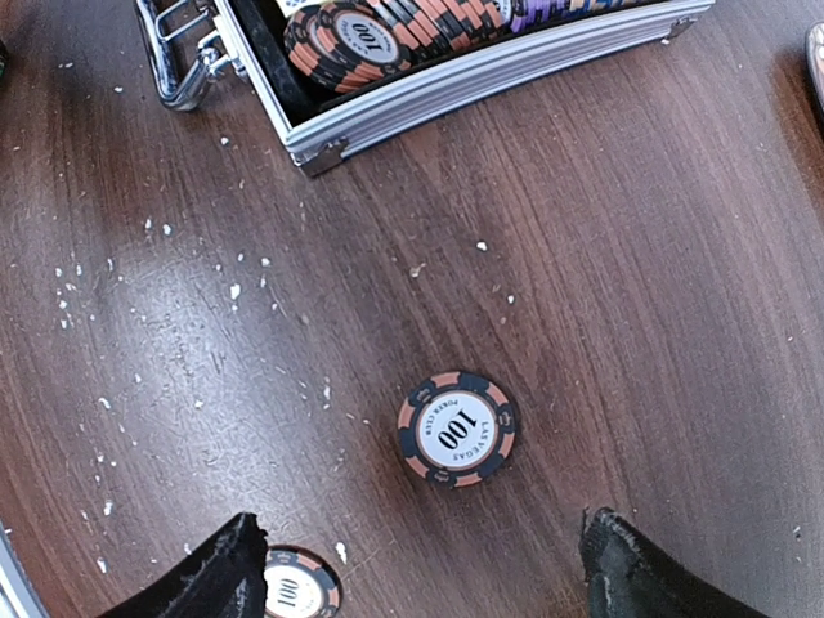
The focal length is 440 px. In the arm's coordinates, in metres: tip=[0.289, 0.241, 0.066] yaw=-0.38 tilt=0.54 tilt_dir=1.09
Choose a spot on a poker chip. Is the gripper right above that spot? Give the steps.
Poker chip: pixel (456, 419)
Spot straight below the gripper: (414, 479)
Error right in the picture ~ 0.014 m
Error up in the picture ~ 0.022 m
Picture right, in the arm's axes = (cos(yaw), sin(yaw)) = (cos(-0.38), sin(-0.38)) = (0.929, -0.371)
Picture up, in the arm's axes = (-sin(yaw), cos(yaw)) = (0.371, 0.929)
Move = error right * picture right + error up * picture up = 0.014 * (0.929, -0.371) + 0.022 * (0.371, 0.929) = (0.021, 0.015) m
Target = tip + move = (0.289, 0.241) + (0.021, 0.015) = (0.310, 0.256) m
Distance to move = sqrt(0.021**2 + 0.015**2) = 0.026 m
Lined up (within 0.02 m)? 0.026 >= 0.02, so no
